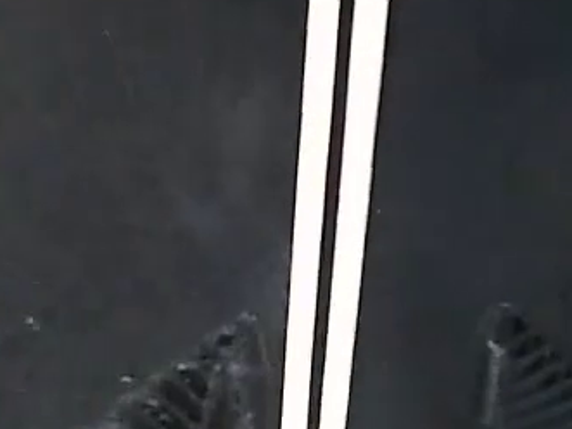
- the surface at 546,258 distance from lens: 177 millimeters
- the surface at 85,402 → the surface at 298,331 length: 49 millimeters
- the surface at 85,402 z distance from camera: 175 millimeters
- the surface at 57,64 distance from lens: 162 millimeters
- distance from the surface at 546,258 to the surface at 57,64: 114 millimeters
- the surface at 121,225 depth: 169 millimeters
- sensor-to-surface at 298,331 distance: 176 millimeters
